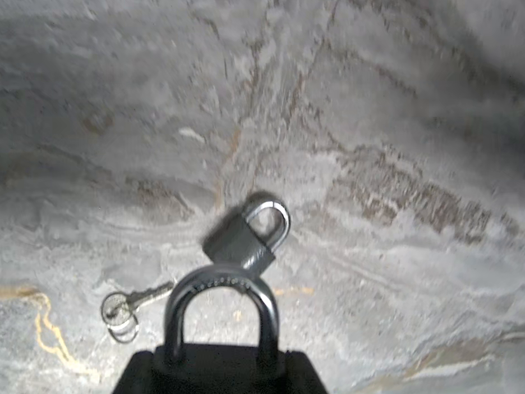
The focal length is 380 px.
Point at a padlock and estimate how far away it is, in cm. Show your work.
Location: (218, 386)
Edge pixels: (154, 373), (285, 373)
Size in pixels = 285 − 154 = 131 px
Actual size ≈ 2.9 cm
Depth = focal length × actual size ÷ size in pixels = 380 × 2.9 ÷ 131 = 8.4 cm
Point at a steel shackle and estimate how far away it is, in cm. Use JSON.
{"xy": [222, 274], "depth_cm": 8.5}
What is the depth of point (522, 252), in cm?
26.4
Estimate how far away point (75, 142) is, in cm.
19.9
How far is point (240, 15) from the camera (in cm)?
22.1
